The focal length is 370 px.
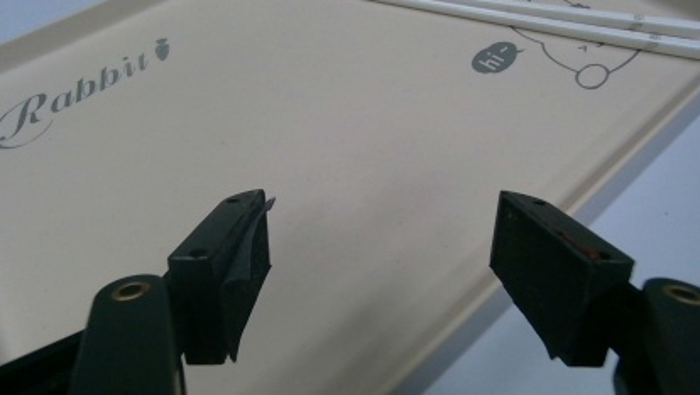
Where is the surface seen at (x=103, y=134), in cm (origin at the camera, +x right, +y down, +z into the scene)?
(-12.6, -3.3, 18.5)

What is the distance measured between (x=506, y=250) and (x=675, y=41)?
0.653 ft

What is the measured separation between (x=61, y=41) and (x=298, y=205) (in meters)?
0.187

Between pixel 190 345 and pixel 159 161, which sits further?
pixel 159 161

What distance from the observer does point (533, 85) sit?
0.193 m

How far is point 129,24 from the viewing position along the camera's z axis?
8.92 inches

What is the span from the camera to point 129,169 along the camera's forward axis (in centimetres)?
17.3

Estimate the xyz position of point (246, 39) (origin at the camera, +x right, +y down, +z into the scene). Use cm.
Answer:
(-6.2, -9.4, 21.7)

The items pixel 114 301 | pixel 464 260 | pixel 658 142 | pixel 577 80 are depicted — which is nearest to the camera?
pixel 114 301

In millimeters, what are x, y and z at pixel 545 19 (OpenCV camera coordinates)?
(114, -104, 213)

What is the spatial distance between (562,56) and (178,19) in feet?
0.753

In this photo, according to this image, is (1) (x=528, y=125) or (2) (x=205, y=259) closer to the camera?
(2) (x=205, y=259)

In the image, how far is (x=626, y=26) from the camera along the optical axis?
212mm

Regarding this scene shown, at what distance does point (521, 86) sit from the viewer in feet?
0.630

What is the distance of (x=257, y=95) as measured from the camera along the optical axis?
0.638 ft

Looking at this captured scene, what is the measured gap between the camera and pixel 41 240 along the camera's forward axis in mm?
156

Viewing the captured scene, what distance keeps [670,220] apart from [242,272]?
6.96 inches

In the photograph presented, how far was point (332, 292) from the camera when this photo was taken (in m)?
0.142

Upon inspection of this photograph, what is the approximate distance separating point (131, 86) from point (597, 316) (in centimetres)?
22.9

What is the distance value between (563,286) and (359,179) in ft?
0.343

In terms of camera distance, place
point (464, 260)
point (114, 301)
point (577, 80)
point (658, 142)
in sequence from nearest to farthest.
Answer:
point (114, 301), point (464, 260), point (658, 142), point (577, 80)

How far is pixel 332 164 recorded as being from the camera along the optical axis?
17.2 cm

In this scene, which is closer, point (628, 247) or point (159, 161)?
point (628, 247)
